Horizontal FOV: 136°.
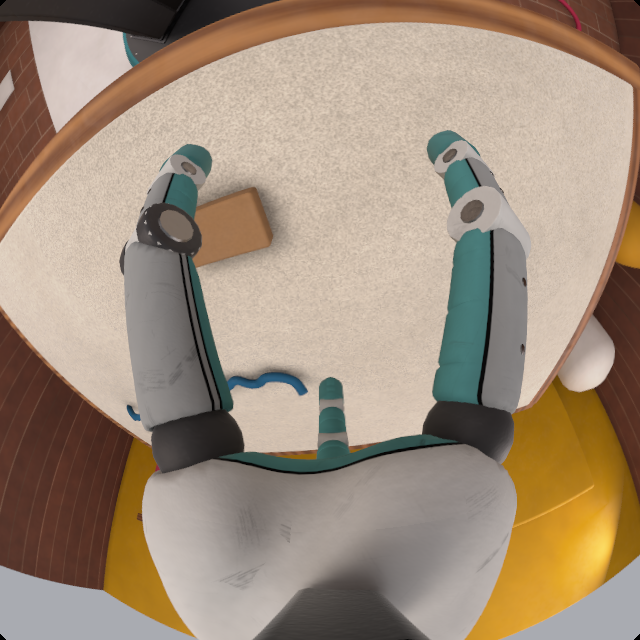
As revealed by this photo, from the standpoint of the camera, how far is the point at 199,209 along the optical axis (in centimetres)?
30.3

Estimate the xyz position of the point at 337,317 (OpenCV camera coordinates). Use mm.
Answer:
(31, -4, 475)

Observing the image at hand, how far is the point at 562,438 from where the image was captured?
3.515ft

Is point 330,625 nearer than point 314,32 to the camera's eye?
Yes

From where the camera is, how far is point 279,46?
0.624ft

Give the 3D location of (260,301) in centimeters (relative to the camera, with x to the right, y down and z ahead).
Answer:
(-10.0, -3.1, 44.8)

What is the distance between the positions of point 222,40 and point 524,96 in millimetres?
394

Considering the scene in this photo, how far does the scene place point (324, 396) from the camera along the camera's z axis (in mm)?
186

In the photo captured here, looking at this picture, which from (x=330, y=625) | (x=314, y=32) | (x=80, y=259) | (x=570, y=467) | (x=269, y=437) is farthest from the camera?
(x=570, y=467)

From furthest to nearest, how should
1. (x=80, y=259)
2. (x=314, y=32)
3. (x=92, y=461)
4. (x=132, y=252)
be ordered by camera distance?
(x=92, y=461), (x=80, y=259), (x=314, y=32), (x=132, y=252)

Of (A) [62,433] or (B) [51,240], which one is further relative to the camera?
(A) [62,433]

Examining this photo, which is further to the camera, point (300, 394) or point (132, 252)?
point (300, 394)

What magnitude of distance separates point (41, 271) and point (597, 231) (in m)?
1.20

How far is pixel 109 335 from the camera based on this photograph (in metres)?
0.50

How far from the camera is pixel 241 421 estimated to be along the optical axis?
0.76 m

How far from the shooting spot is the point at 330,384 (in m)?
0.19

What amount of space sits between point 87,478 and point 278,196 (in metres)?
2.49

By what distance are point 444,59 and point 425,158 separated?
5.63 inches

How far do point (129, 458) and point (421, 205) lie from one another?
109.69 inches

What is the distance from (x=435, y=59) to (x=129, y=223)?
19.09 inches

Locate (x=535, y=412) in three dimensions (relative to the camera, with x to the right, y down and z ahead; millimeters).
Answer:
(1373, 589, 1265)

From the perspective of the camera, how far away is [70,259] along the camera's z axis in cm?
35.9

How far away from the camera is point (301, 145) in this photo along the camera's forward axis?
0.921 feet
